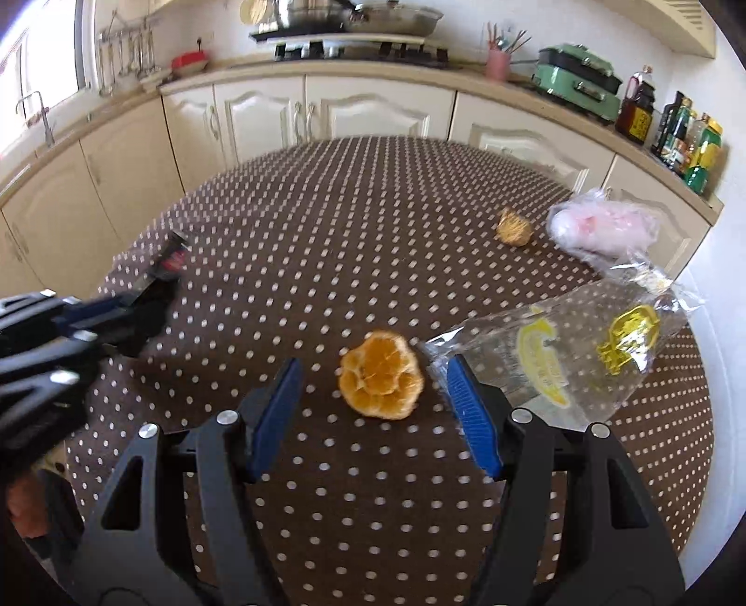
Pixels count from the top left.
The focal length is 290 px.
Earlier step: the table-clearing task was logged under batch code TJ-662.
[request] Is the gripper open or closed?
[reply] It is open.
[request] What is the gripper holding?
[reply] Nothing is held between its fingers.
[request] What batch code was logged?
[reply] TJ-662
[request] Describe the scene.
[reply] A kitchen table with a dark brown, white-dotted cloth has a round orange item, a small tan item and clear plastic packaging on it. Behind it are cream cabinets and a counter with a stove, pans, a green appliance and several bottles. Black gripper fingers with blue pads reach in from the bottom, and more black gripper parts show at the left.
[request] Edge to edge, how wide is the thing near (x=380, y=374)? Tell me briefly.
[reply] Around 4 centimetres across.
